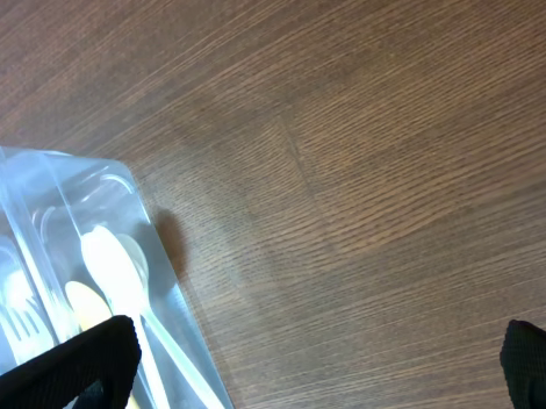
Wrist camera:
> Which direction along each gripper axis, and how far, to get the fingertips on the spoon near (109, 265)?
left: 5.7 in, down: 3.0 in, forward: 5.6 in
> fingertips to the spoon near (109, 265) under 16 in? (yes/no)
yes
